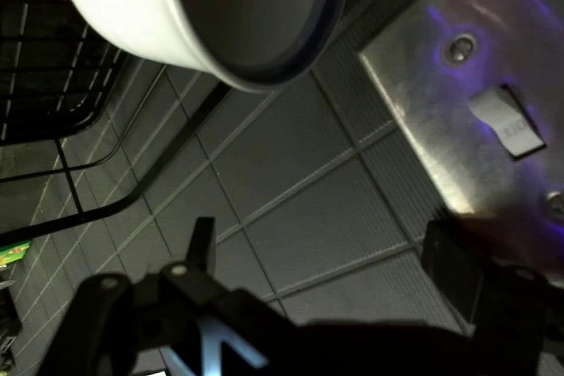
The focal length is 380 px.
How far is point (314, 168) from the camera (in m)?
0.195
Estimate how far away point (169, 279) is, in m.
0.109
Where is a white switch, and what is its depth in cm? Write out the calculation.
Location: (506, 122)
Endpoints: (484, 91), (526, 154)
Span in the image = √((526 - 484)² + (154 - 91)²) = 76 px
Real span ≈ 2.5 cm
Distance from the camera = focal length × real span / span in the image = 380 × 2.5 / 76 = 12.5 cm
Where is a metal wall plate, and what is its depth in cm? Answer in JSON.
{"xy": [417, 98], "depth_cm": 14.7}
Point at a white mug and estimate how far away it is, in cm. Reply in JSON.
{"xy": [145, 31], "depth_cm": 12.7}
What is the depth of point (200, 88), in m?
0.247
